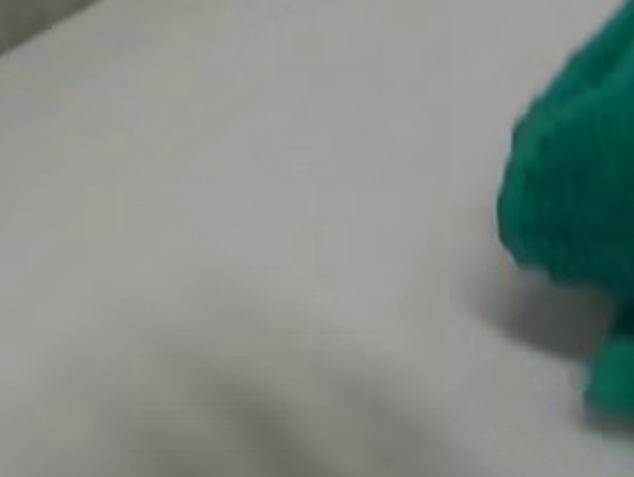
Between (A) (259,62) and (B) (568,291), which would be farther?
(A) (259,62)

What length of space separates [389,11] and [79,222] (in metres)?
0.181

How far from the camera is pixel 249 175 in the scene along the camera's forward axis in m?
0.372

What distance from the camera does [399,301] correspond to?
276mm

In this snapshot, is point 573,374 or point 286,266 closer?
point 573,374

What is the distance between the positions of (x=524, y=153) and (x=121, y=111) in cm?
29.8

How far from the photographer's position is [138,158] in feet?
1.395

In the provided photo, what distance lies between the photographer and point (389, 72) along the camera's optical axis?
1.316 ft

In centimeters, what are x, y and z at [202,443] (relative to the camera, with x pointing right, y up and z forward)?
(-3.0, -5.3, 25.6)

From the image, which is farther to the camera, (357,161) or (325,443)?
(357,161)

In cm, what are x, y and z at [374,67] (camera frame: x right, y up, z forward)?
(2.5, 7.4, 41.1)

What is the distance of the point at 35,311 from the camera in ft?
1.132

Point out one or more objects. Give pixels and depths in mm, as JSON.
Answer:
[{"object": "green towel", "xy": [593, 202], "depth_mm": 212}]

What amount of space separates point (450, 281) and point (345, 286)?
33 millimetres

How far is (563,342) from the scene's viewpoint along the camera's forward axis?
24.0cm

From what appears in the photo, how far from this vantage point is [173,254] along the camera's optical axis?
343 mm

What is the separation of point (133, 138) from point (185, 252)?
4.86 inches

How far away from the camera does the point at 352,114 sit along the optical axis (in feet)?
1.258
